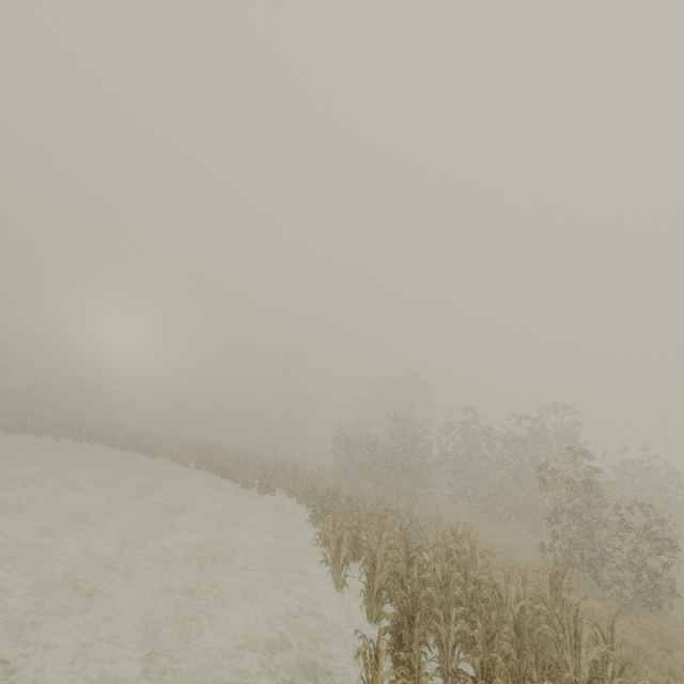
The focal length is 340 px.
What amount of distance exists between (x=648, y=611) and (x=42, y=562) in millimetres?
16688

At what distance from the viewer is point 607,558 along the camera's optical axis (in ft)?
34.2

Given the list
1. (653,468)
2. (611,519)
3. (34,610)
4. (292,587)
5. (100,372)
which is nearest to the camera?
(34,610)

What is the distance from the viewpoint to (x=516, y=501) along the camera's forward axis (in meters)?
18.9

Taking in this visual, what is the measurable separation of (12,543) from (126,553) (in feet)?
10.1

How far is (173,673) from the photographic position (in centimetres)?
594

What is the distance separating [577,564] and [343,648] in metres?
9.00

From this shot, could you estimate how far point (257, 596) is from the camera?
9016 mm

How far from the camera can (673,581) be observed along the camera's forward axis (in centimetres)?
869

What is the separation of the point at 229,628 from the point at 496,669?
5.42 meters

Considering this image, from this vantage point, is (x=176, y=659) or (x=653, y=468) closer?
(x=176, y=659)

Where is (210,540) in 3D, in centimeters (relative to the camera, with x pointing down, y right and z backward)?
(738, -491, -1273)

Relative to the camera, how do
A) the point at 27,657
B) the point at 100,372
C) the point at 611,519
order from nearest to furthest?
1. the point at 27,657
2. the point at 611,519
3. the point at 100,372

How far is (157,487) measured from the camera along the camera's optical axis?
65.3 feet

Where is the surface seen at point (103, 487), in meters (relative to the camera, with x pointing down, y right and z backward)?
(7.62, -12.48, -17.88)

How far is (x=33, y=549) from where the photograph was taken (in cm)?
970

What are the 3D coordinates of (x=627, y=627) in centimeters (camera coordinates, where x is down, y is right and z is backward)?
(716, 716, -857)

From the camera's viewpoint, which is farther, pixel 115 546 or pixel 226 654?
pixel 115 546

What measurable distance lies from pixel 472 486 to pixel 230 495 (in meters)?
15.4

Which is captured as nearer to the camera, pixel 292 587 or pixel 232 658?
pixel 232 658

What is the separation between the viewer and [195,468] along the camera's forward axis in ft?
84.6

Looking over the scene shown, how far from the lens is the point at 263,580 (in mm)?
10016
